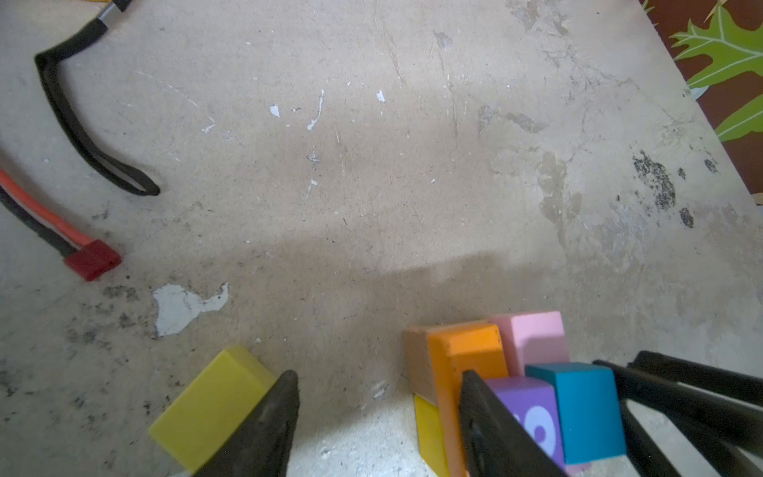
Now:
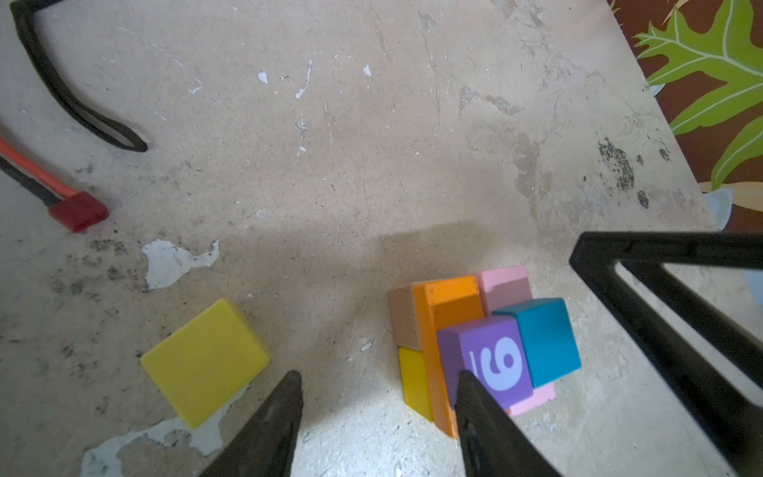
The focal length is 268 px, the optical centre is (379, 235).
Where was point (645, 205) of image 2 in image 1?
[689, 224]
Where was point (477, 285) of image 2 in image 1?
[499, 336]
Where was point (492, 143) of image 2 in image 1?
[514, 165]
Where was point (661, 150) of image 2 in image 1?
[706, 161]
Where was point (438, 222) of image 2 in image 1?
[456, 254]
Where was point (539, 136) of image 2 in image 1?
[566, 153]
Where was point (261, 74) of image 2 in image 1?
[273, 108]
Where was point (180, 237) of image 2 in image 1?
[190, 281]
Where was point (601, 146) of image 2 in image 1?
[636, 160]
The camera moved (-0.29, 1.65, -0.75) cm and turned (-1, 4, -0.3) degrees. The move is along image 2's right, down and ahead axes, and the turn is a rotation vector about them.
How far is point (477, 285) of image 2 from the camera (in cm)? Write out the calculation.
In image 1: (499, 336)
Lens distortion: small
Corrected for the turn = (499, 336) rotated by (1, -4, 0.3) degrees = (476, 329)
Disparity in y = 329 − 285 = 44 px
Pixels from centre = 329 − 235 = 94 px
Depth = (focal length × move down − pixels from centre × move ahead) / disparity = (268 × 1.65 − 94 × (-0.75)) / 44 = (442.2 − (-70.5)) / 44 = 512.7 / 44 = 11.7 cm
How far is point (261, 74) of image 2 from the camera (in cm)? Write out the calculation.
In image 1: (273, 108)
Lens distortion: small, but non-square pixels can throw off triangulation
Depth by eye ≈ 16.2 cm
